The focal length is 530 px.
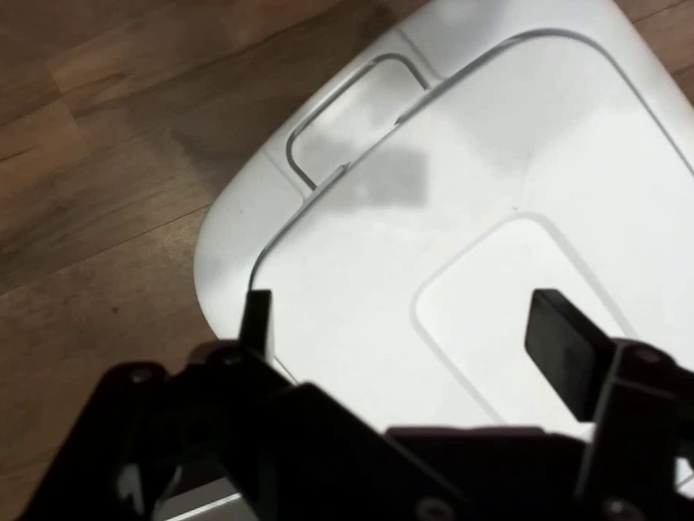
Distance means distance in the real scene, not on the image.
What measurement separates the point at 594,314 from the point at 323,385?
0.178m

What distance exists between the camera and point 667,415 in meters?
0.096

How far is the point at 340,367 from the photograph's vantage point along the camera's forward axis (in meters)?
0.345

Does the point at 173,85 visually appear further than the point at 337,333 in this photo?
Yes

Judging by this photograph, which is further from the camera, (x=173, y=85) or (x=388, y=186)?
(x=173, y=85)

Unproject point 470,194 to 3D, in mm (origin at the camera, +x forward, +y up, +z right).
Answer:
(319, 39, 72)

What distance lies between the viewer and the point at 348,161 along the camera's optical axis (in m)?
0.312

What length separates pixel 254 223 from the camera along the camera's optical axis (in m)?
0.317

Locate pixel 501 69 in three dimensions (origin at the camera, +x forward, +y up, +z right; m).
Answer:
(0.305, 0.107, 0.086)

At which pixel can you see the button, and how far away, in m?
(357, 119), 0.309 m

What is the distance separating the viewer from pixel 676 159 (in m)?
0.329

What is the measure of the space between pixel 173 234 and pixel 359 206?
0.689 metres

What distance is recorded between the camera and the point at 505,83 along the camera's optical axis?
0.306 metres

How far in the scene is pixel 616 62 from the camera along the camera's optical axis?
1.038 feet

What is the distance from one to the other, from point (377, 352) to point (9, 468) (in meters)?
1.018

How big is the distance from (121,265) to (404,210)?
75.7cm

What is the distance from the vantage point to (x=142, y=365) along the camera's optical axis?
0.356 ft

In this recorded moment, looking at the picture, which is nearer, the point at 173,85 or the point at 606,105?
the point at 606,105
